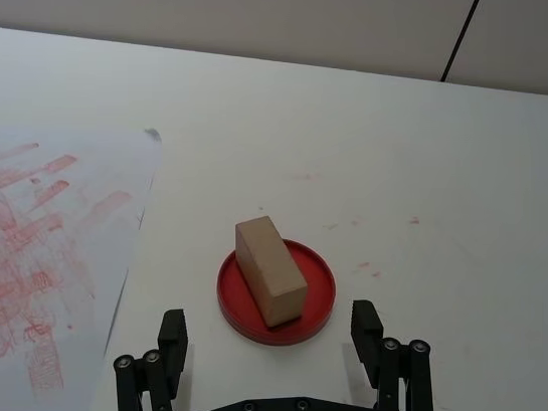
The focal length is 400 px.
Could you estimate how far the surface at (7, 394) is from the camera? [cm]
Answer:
17.3 centimetres
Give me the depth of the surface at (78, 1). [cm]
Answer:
40.6 centimetres
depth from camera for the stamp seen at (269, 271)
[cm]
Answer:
19.1 centimetres
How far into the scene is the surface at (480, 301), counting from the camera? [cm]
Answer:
24.0 centimetres
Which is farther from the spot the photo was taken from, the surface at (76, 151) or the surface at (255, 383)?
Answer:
the surface at (76, 151)
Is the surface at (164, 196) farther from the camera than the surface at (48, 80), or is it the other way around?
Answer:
the surface at (48, 80)
